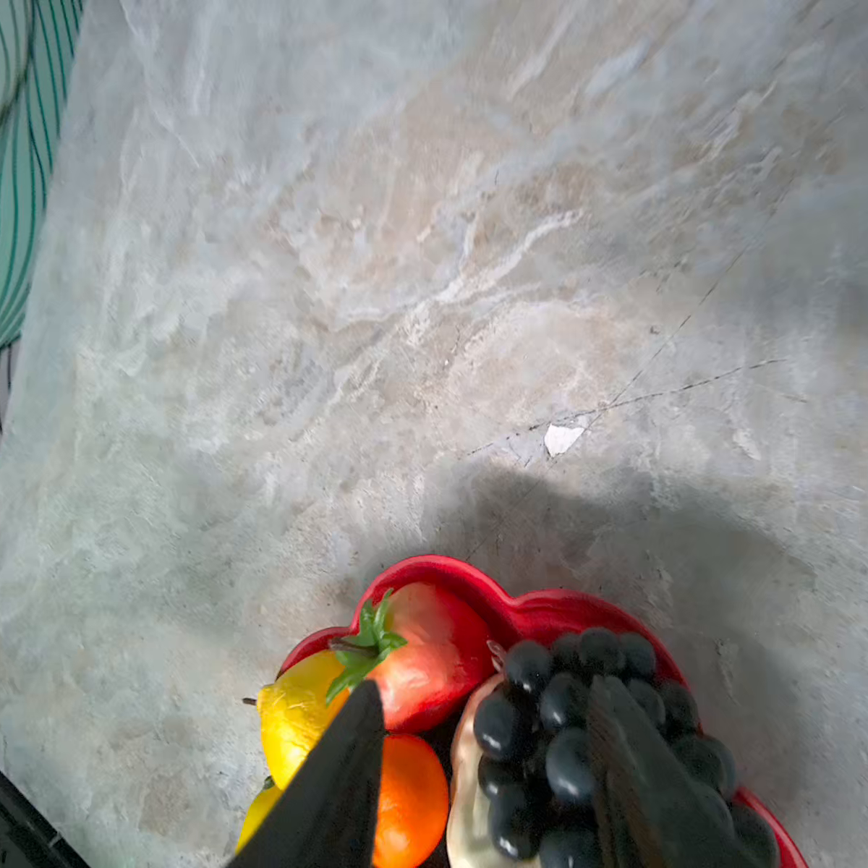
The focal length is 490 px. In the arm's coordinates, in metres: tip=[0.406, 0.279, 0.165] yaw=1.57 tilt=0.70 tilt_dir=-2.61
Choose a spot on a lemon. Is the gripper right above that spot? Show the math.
Lemon: pixel (294, 709)
Spot straight below the gripper: (589, 600)
Error right in the picture ≈ -0.122 m
Error up in the picture ≈ -0.048 m
Picture right, in the arm's axes = (cos(yaw), sin(yaw)) = (cos(1.57), sin(1.57)) = (0.001, 1.000)
Picture up, in the arm's axes = (-sin(yaw), cos(yaw)) = (-1.000, 0.001)
Move = error right · picture right + error up · picture up = -0.122 · (0.001, 1.000) + (-0.048) · (-1.000, 0.001) = (0.048, -0.122) m
Target = tip + move = (0.406, 0.279) + (0.048, -0.122) = (0.454, 0.157) m
Distance to move = √(0.048² + (-0.122)²) = 0.131 m
Lined up (within 0.02 m)? 0.131 ≥ 0.02, so no
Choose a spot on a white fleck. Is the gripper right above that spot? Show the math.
White fleck: pixel (559, 438)
Spot straight below the gripper: (589, 600)
Error right in the picture ≈ -0.023 m
Error up in the picture ≈ 0.066 m
Picture right, in the arm's axes = (cos(yaw), sin(yaw)) = (cos(1.57), sin(1.57)) = (0.001, 1.000)
Picture up, in the arm's axes = (-sin(yaw), cos(yaw)) = (-1.000, 0.001)
Move = error right · picture right + error up · picture up = -0.023 · (0.001, 1.000) + 0.066 · (-1.000, 0.001) = (-0.066, -0.023) m
Target = tip + move = (0.406, 0.279) + (-0.066, -0.023) = (0.340, 0.256) m
Distance to move = √((-0.066)² + (-0.023)²) = 0.070 m
Lined up (within 0.02 m)? 0.070 ≥ 0.02, so no
